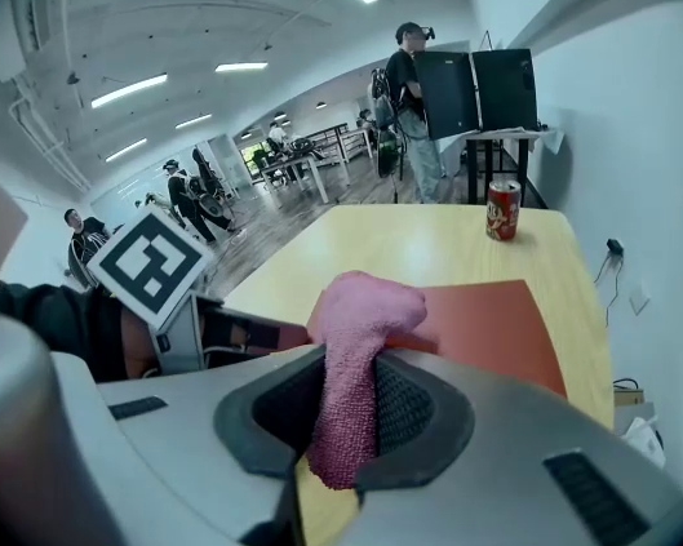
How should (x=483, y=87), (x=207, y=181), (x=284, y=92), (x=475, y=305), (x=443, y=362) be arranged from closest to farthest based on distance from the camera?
(x=443, y=362), (x=475, y=305), (x=483, y=87), (x=207, y=181), (x=284, y=92)

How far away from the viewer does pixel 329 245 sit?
423mm

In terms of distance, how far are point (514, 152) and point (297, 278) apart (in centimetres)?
323.1

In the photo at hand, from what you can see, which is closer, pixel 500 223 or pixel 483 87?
pixel 500 223

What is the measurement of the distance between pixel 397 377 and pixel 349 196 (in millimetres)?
2878

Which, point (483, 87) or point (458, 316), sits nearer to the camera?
point (458, 316)

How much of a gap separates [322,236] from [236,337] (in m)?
0.35

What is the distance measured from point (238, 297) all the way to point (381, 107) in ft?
4.82

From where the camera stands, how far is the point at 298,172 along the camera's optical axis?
3.74m

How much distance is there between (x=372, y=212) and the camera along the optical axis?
0.48 m

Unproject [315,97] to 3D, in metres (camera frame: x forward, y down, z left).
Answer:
(3.844, -4.553, 0.742)

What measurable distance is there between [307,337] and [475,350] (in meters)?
0.17

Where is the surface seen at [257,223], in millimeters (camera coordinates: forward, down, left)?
(3080, -804, 1433)

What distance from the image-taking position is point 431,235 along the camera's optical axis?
332 millimetres

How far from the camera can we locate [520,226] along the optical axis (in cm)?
26.1

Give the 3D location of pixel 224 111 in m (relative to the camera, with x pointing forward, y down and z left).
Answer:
(3.967, -4.508, 3.500)

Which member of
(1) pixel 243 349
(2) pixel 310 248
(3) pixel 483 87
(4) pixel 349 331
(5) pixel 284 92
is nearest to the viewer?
(4) pixel 349 331

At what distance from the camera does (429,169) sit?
119.8 cm

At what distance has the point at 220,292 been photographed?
1.87 metres

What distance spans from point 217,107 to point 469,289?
23.042 ft

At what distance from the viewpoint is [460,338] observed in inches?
6.17

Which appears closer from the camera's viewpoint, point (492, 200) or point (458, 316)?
point (458, 316)

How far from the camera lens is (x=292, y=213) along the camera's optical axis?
290.7 cm
